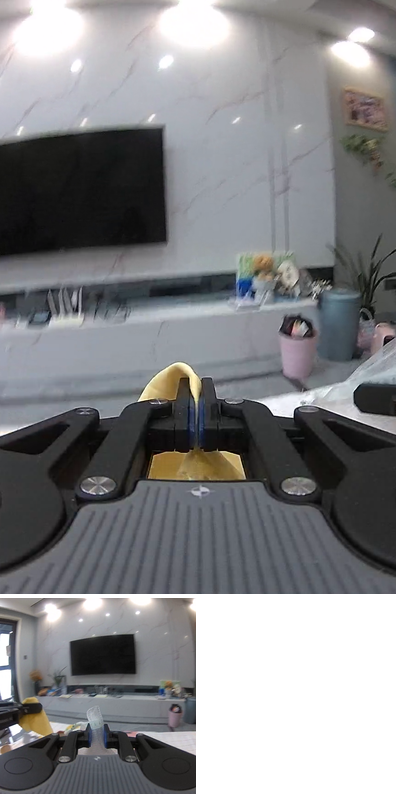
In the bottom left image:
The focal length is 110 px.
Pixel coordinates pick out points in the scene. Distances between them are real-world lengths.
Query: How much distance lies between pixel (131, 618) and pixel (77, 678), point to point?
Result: 1.53 metres
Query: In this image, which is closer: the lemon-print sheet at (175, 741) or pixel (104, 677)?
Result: the lemon-print sheet at (175, 741)
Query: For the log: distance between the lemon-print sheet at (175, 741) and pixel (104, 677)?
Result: 1.65 metres
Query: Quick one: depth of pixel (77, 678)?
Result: 2.17 metres
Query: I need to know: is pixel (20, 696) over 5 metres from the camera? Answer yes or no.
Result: no
